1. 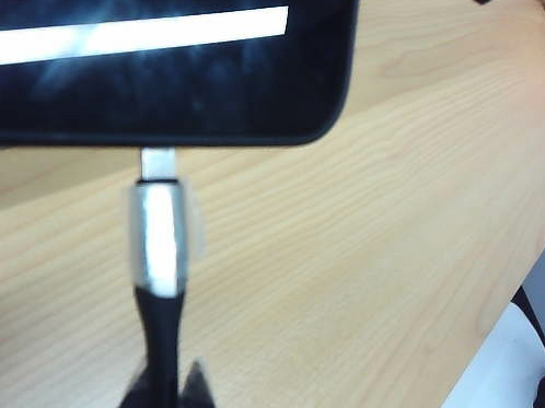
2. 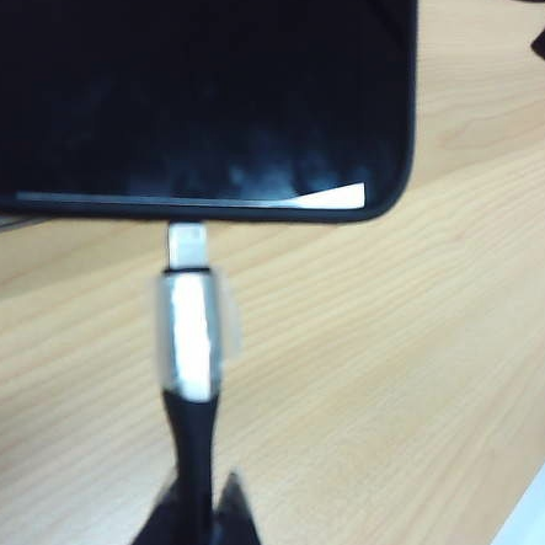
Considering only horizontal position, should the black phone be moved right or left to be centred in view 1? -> right
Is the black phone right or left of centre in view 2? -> left
